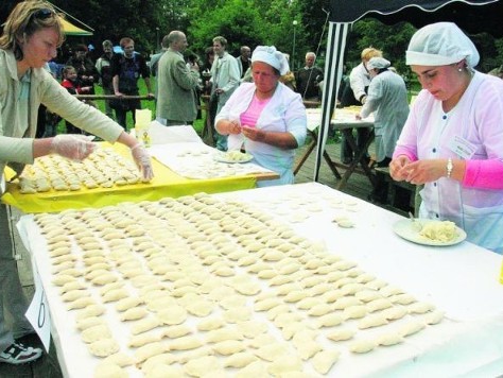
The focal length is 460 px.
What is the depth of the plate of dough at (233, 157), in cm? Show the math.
Endpoints: (214, 157), (252, 156)
Actual span: about 24.1 cm
Apparent span = sqrt((252 - 214)^2 + (157 - 156)^2) = 38 px
Depth = focal length * actual span / apparent span = 460 * 24.1 / 38 = 291.7 cm
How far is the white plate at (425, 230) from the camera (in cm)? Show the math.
Endpoints: (393, 229), (466, 236)
Actual span: about 28.4 cm
Apparent span = sqrt((466 - 393)^2 + (236 - 229)^2) = 73 px
Depth = focal length * actual span / apparent span = 460 * 28.4 / 73 = 179.0 cm
